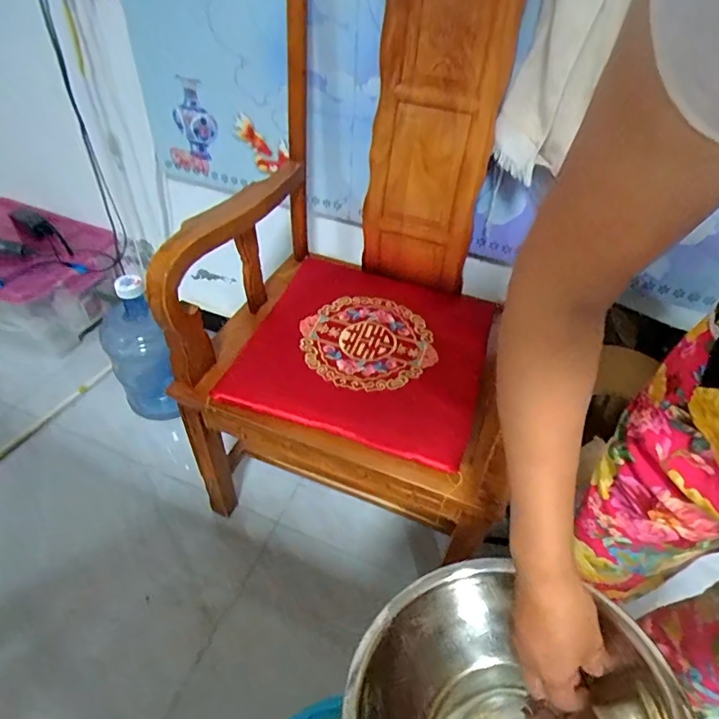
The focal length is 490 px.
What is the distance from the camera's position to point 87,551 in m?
1.032

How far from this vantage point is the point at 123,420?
1264mm

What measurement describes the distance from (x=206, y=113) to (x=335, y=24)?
36.7 centimetres

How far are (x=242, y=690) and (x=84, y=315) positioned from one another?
1.075 metres

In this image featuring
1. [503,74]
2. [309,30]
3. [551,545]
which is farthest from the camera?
[309,30]

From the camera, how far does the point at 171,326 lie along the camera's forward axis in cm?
67.5

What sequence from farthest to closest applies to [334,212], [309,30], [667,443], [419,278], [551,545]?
[334,212] → [419,278] → [309,30] → [667,443] → [551,545]

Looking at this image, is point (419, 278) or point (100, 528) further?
point (100, 528)

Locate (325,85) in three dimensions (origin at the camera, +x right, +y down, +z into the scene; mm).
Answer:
(-61, -495, 880)

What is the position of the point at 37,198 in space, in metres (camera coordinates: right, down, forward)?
(-1.242, -0.620, 1.882)

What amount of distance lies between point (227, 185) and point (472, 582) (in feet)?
3.343

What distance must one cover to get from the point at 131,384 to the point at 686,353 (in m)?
1.126

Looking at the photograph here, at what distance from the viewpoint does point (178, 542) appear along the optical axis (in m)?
1.078

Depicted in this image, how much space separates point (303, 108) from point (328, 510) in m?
0.849

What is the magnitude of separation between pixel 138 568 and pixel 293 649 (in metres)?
0.365

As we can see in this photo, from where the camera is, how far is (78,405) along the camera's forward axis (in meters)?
1.251

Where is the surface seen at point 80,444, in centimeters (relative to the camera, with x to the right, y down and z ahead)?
(-69.5, 21.1, 121.3)

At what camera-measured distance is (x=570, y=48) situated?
64.2cm

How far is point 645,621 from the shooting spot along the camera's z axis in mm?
672

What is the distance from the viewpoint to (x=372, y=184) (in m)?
0.861

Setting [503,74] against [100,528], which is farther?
[100,528]

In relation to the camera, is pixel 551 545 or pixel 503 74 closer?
pixel 551 545

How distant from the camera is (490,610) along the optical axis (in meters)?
0.484
